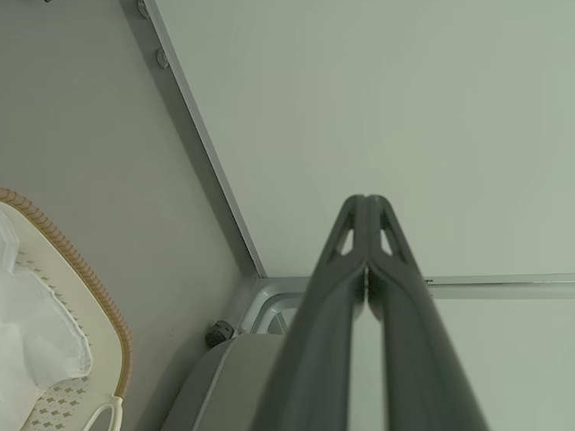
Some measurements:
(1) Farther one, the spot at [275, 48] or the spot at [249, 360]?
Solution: My answer is the spot at [249, 360].
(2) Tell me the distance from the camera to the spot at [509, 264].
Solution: 78.1 centimetres from the camera.
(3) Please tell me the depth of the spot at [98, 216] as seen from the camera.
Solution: Maybe 63.8 centimetres.
